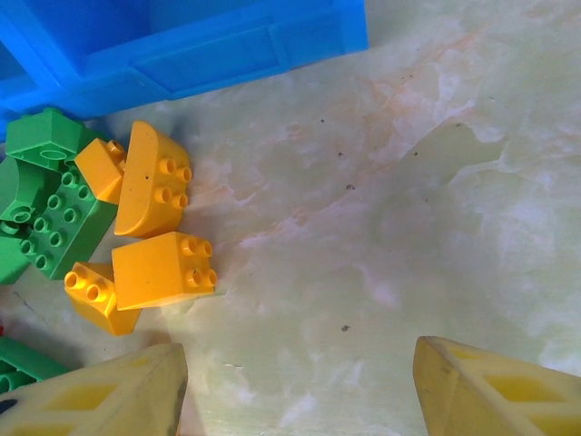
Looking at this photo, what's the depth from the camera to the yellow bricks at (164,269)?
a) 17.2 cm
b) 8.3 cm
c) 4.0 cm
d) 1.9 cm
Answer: a)
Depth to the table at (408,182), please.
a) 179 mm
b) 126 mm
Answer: a)
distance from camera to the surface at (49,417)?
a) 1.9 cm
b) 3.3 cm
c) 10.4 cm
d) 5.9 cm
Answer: d)
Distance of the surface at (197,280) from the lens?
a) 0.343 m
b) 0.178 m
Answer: b)
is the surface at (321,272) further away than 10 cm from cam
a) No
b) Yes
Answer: b)
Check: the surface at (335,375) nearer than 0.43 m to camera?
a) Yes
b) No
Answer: a)
